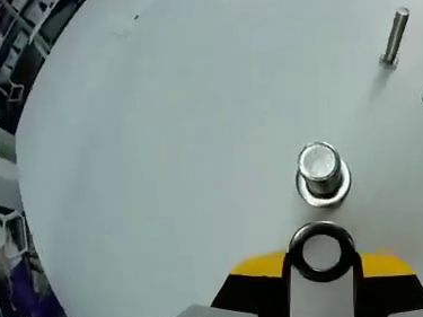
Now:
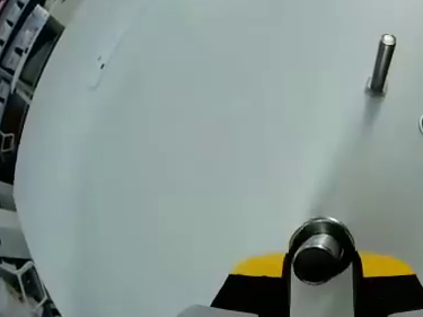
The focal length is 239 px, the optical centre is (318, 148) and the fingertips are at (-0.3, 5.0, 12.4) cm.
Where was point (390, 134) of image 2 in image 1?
[396, 101]
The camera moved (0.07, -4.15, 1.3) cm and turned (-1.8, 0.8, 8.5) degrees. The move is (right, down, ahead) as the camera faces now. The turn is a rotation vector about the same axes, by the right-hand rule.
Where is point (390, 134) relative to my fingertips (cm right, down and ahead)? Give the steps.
Match in image 1: (396, 101)
Lens distortion: too large to triangulate
Estimated depth ≈ 16.8 cm
Right of the camera ≈ 5.3 cm
Down from the camera ≈ -1.0 cm
Offset = (right, down, depth) - fingertips = (5.3, -1.0, 16.8) - (-0.3, 5.0, 12.4) = (5.6, -6.0, 4.4) cm
Would the fingertips close on that exact spot? no
